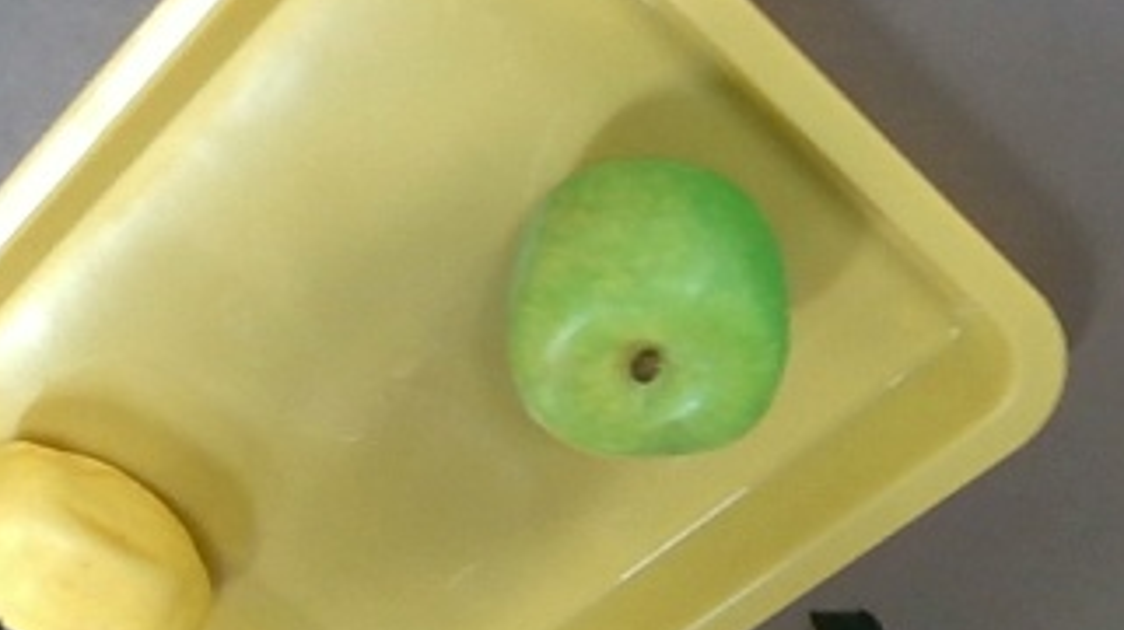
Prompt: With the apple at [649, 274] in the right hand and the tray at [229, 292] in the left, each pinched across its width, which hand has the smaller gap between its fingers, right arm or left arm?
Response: right arm

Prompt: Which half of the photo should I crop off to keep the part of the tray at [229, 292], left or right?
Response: right

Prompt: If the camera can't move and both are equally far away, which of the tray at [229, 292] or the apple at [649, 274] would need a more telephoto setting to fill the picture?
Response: the apple

